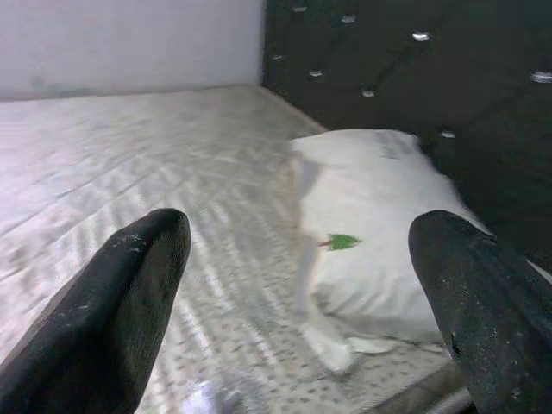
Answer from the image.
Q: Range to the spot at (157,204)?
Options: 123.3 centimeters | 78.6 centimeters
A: 78.6 centimeters
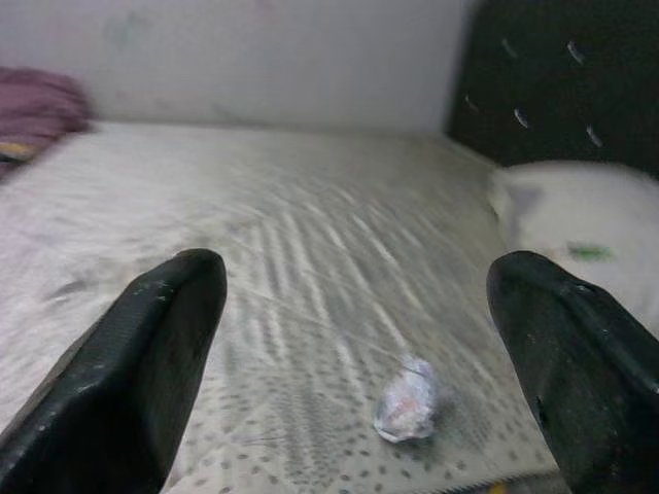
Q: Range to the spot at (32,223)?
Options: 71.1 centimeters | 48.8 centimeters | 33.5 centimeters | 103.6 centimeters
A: 71.1 centimeters
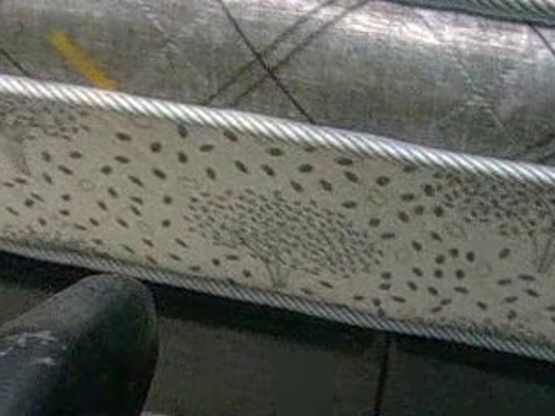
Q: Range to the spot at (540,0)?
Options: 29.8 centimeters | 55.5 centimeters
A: 29.8 centimeters
